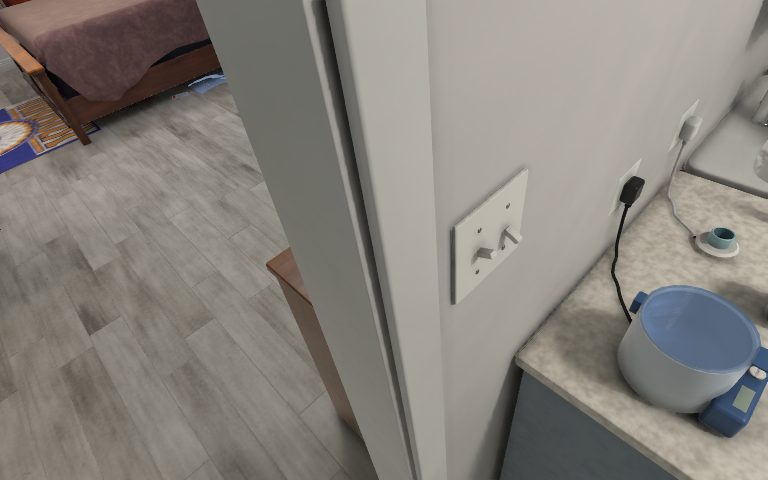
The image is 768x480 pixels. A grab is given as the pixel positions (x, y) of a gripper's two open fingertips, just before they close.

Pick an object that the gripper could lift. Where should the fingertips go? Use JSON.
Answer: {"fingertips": [[689, 240], [742, 257]]}

